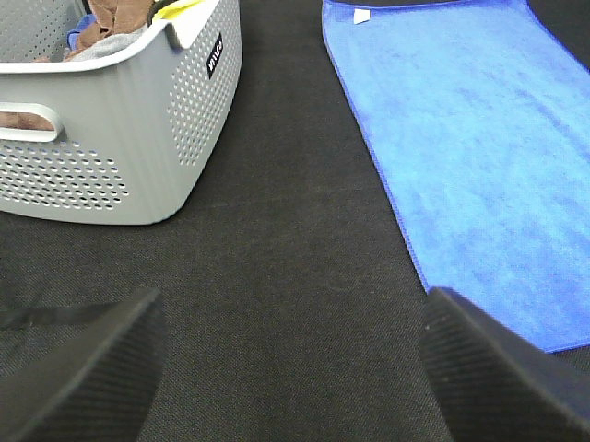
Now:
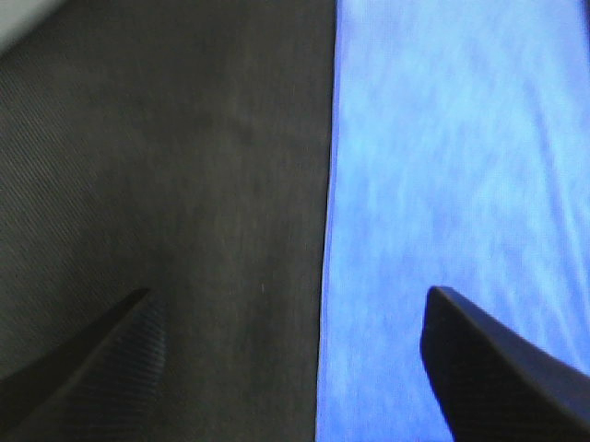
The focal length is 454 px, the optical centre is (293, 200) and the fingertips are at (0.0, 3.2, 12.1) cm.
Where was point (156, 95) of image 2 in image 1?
[267, 199]
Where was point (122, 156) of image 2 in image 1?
[260, 233]
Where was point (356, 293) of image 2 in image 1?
[442, 263]
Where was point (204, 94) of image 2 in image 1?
[293, 188]
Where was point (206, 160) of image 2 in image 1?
[307, 219]
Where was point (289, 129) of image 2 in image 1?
[350, 186]
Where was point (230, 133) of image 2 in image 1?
[315, 200]
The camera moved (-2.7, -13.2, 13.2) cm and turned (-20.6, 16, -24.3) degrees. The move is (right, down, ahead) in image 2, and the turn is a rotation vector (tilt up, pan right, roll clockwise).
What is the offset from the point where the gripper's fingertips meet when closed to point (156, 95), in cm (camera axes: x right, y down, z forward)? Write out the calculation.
Match in image 1: (267, 199)
Lens distortion: small
With the camera's turn undone = (267, 199) rotated by (20.6, -16, 24.3) degrees = (171, -15)
Shift in y = -15 - 95 = -110 px
Pixels from centre = -15 - 200 = -215 px
Depth = (focal length * move down - pixels from centre * move ahead) / shift = (454 * (-13.2) - (-215) * 13.2) / (-110) = (-5992.8 - (-2838)) / (-110) = -3154.8 / (-110) = 28.7 cm
Right of the camera = (x - centre x) * depth / focal length = (156 - 293) * 28.7 / 454 = -8.7 cm
Down from the camera = (y - centre y) * depth / focal length = (95 - 200) * 28.7 / 454 = -6.6 cm
From the fingertips = (right, down, depth) - fingertips = (-8.7, -6.6, 28.7) - (0.0, 3.2, 12.1) = (-8.7, -9.8, 16.6) cm
If I closed now, would that point be between the fingertips? no
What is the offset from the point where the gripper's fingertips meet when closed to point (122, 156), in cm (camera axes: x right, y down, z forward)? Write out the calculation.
Match in image 1: (260, 233)
Lens distortion: small
With the camera's turn undone = (260, 233) rotated by (20.6, -16, 24.3) degrees = (149, 19)
Shift in y = 19 - 156 = -137 px
Pixels from centre = 19 - 200 = -181 px
Depth = (focal length * move down - pixels from centre * move ahead) / shift = (454 * (-13.2) - (-181) * 13.2) / (-137) = (-5992.8 - (-2389.2)) / (-137) = -3603.6 / (-137) = 26.3 cm
Right of the camera = (x - centre x) * depth / focal length = (122 - 293) * 26.3 / 454 = -9.9 cm
Down from the camera = (y - centre y) * depth / focal length = (156 - 200) * 26.3 / 454 = -2.5 cm
From the fingertips = (right, down, depth) - fingertips = (-9.9, -2.5, 26.3) - (0.0, 3.2, 12.1) = (-9.9, -5.7, 14.2) cm
If I closed now, would that point be between the fingertips? no
